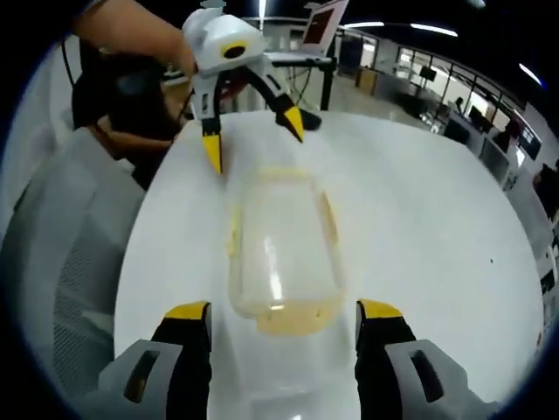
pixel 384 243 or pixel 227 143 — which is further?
pixel 227 143

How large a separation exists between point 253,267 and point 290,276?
1.47 inches

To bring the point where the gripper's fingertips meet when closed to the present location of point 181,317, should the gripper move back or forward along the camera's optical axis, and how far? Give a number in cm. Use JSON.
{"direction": "back", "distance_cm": 5.0}

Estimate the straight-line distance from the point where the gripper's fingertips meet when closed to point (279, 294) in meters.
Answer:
0.04

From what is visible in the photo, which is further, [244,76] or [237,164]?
[237,164]

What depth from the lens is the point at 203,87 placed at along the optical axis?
0.562ft

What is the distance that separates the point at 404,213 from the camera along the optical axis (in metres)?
0.23

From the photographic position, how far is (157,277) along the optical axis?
0.16 metres

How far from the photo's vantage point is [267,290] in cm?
16.2

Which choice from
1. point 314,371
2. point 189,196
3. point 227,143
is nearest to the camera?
point 314,371

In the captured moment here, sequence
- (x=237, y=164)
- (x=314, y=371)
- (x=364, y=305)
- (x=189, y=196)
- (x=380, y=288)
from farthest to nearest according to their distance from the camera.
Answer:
(x=237, y=164)
(x=189, y=196)
(x=380, y=288)
(x=314, y=371)
(x=364, y=305)

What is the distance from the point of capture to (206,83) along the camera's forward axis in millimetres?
169

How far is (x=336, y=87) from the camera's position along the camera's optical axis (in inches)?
137.37

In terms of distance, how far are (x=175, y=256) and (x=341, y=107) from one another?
313.9 centimetres

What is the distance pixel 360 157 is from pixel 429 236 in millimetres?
187

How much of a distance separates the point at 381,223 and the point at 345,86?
4972mm

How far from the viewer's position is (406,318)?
140mm

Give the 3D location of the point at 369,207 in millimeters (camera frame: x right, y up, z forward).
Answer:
(117, 10, 232)

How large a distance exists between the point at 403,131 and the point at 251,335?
614mm

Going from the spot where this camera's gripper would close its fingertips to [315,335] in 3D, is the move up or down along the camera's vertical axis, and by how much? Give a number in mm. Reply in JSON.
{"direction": "down", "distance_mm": 51}

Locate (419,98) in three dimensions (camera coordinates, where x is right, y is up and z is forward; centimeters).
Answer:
(322.2, 274.3, 278.2)

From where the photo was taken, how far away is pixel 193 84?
16.8 cm

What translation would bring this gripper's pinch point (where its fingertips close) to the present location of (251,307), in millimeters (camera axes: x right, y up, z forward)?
(-39, -28, 24)

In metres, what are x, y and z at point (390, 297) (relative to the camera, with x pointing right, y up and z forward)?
(0.114, -0.087, 0.156)

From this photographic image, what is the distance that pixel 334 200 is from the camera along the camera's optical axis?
0.773 ft

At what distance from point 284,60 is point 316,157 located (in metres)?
0.34

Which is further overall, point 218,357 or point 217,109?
point 217,109
